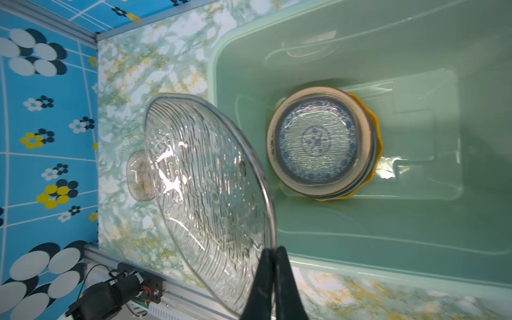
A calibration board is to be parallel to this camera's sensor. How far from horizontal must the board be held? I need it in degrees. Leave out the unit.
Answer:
26
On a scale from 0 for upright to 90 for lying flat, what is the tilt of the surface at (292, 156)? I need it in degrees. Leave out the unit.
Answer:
78
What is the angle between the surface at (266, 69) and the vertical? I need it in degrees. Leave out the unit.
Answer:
7
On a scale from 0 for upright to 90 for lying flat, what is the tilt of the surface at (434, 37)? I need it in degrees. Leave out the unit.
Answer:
3
